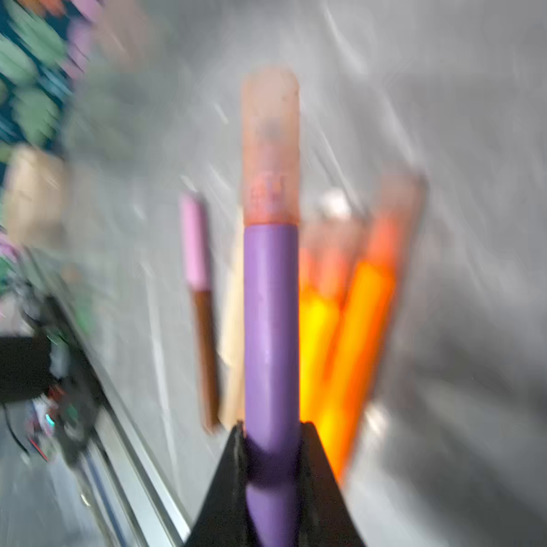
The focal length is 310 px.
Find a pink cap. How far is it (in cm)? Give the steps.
Position in the image: (194, 236)
Edge pixels: (191, 195), (198, 290)
Size in pixels = sqrt((198 - 191)**2 + (290 - 195)**2) = 95 px
Actual size ~ 6.1 cm
Depth = focal length * actual size / size in pixels = 310 * 6.1 / 95 = 19.9 cm
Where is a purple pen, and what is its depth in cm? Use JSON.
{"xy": [273, 437], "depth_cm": 6.8}
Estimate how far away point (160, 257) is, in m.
0.238
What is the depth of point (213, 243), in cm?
20.0
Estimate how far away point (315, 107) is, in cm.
16.2
